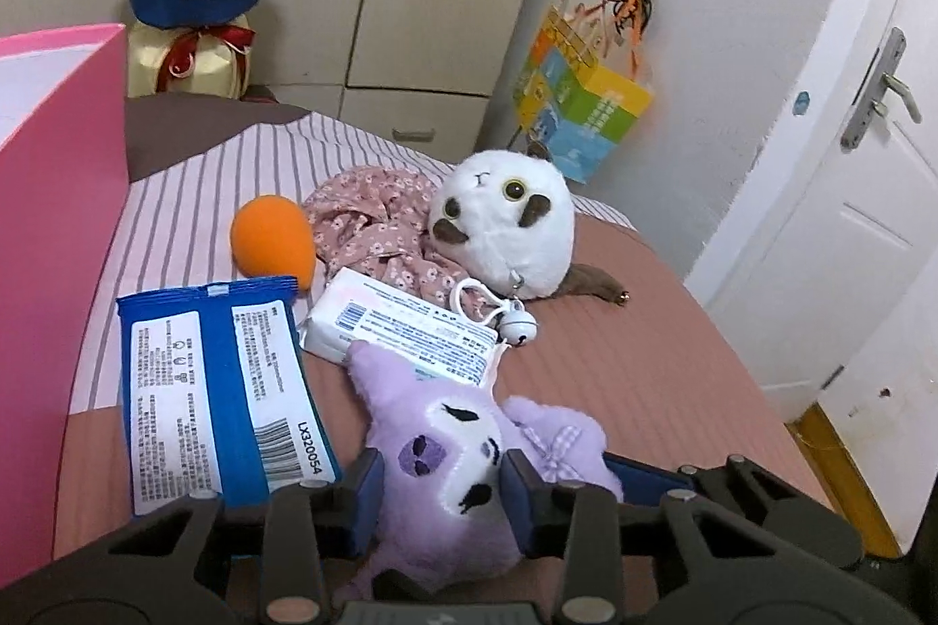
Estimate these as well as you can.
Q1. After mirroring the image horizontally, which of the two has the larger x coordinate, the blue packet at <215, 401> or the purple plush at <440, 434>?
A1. the blue packet

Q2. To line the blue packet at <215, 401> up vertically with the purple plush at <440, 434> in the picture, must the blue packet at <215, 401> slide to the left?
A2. no

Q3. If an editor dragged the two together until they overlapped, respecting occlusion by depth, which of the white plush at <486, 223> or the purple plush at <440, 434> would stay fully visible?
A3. the purple plush

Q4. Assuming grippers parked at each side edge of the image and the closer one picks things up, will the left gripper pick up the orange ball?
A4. yes

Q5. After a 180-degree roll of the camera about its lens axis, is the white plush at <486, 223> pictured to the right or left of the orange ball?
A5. left

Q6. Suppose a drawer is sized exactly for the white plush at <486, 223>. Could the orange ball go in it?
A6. yes

